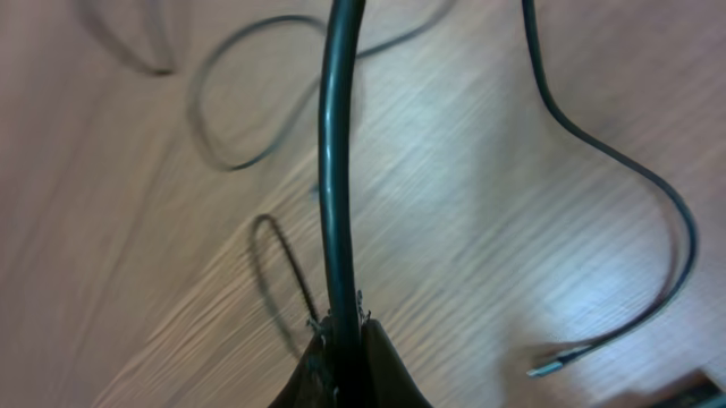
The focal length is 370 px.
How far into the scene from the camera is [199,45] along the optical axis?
1.148 ft

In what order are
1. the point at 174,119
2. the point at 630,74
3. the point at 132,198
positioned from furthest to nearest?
the point at 132,198, the point at 174,119, the point at 630,74

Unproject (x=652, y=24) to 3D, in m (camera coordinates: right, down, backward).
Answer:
(0.202, -0.123, -0.250)

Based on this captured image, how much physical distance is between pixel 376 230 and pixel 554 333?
17.8cm

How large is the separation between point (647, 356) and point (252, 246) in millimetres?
365

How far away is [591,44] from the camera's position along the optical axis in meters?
0.263

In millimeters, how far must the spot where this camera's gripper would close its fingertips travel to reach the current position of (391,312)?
270

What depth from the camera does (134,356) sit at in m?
0.469

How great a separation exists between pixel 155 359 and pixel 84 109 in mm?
311

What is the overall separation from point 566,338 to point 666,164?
15.8cm

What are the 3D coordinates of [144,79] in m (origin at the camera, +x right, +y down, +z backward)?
(-0.221, -0.126, -0.375)

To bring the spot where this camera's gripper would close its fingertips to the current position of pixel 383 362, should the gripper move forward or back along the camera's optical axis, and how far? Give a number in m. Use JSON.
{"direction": "back", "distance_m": 0.027}

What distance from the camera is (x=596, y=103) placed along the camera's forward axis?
0.269 meters

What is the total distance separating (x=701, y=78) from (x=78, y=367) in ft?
2.437

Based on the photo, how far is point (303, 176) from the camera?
0.348 m

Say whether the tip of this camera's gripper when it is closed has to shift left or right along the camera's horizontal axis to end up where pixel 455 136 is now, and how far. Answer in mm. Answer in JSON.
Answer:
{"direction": "right", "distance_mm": 79}

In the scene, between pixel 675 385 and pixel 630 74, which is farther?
pixel 675 385

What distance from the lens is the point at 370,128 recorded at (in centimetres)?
32.0

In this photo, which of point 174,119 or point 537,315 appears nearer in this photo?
point 537,315

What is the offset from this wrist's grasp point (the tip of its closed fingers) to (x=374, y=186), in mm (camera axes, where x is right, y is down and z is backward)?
(14, -49, -236)

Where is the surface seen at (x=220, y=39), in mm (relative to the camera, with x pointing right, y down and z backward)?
(-130, -153, -342)

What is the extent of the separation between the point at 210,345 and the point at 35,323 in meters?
0.291

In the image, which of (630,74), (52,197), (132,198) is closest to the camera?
(630,74)

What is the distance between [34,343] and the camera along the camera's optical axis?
1.710 ft

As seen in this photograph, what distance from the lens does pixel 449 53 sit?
0.952ft

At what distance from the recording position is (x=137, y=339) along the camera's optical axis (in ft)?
1.511

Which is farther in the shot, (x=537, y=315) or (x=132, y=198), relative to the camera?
(x=132, y=198)
